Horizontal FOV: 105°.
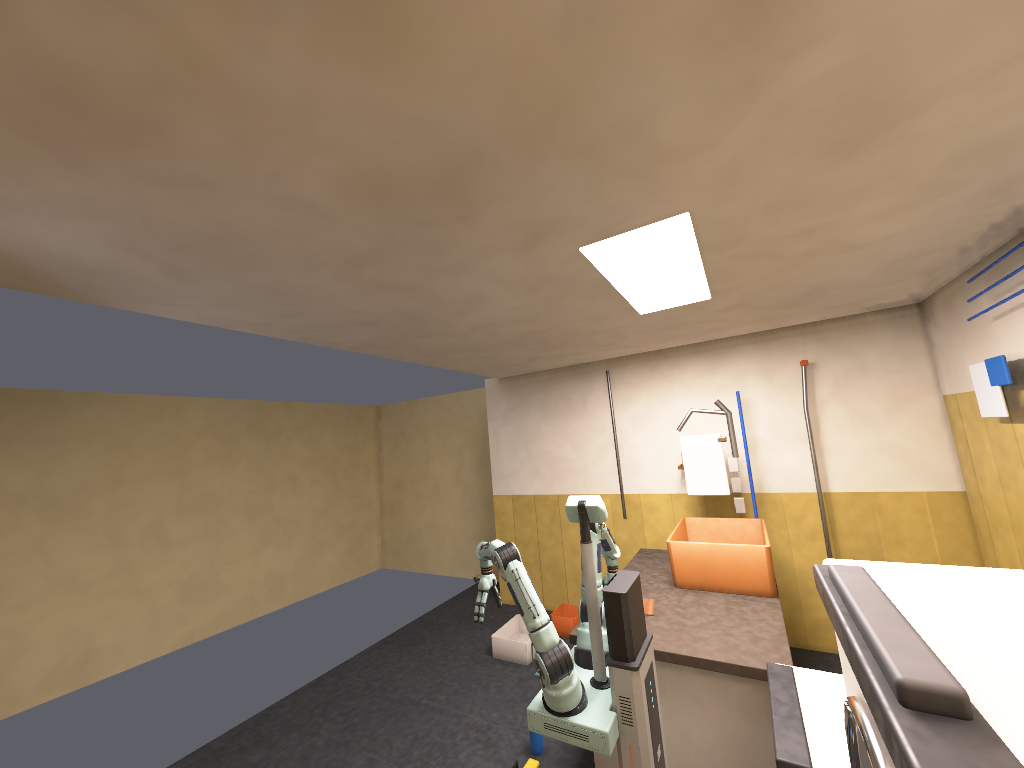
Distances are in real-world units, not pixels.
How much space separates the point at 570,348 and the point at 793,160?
244.2 centimetres

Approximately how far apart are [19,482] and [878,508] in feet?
23.49

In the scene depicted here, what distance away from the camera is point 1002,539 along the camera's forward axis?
2.52 m

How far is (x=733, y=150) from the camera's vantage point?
1194mm

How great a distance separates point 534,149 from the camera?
44.20 inches

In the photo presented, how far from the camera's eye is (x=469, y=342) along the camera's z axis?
123.76 inches

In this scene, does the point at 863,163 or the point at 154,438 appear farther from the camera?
the point at 154,438

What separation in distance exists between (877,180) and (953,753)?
177.8cm

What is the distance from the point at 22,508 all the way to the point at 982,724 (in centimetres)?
563.9

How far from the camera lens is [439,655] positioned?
3611 millimetres

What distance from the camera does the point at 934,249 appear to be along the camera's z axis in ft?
6.78

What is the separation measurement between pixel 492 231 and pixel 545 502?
3.58 metres

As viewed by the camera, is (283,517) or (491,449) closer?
(491,449)

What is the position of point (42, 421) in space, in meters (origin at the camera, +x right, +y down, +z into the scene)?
(-4.278, 0.342, 3.594)

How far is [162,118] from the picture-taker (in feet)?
3.04

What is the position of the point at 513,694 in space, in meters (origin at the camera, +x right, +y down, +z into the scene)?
(0.011, 2.332, 2.963)

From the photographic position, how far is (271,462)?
5.26 metres

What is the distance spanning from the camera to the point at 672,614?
2.24 metres

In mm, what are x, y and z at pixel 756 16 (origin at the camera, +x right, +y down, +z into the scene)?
(500, -751, 806)

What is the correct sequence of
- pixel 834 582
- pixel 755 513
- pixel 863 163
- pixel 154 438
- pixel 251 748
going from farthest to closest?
pixel 154 438 > pixel 755 513 > pixel 251 748 > pixel 863 163 > pixel 834 582

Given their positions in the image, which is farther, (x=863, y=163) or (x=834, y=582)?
(x=863, y=163)

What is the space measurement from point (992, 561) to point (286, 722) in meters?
5.05

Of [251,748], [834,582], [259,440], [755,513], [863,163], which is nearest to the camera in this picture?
[834,582]
